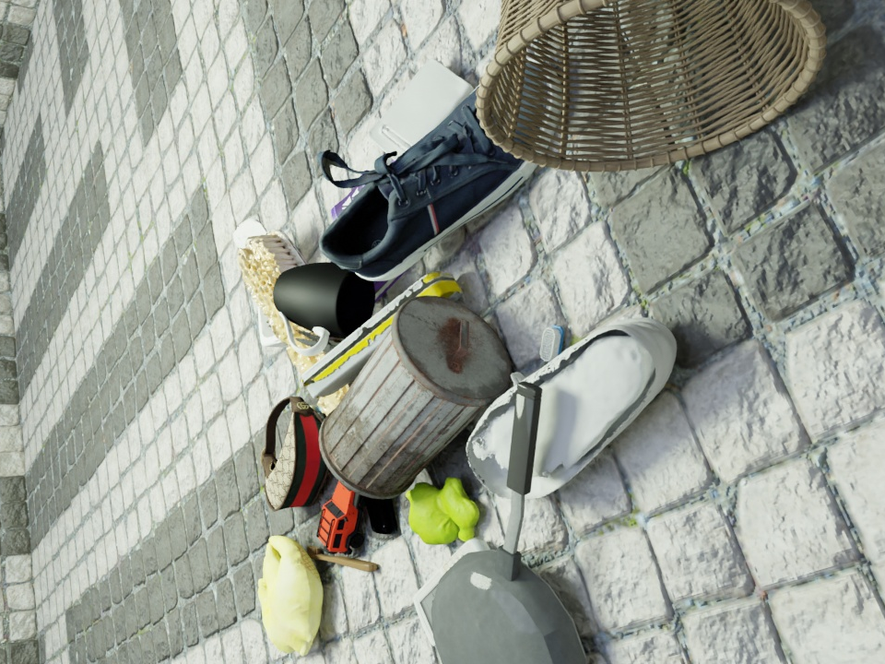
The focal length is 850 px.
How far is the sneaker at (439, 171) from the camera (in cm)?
83.2
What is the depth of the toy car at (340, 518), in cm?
105.7
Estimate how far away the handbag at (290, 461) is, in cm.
116.8
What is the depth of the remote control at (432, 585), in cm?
88.7
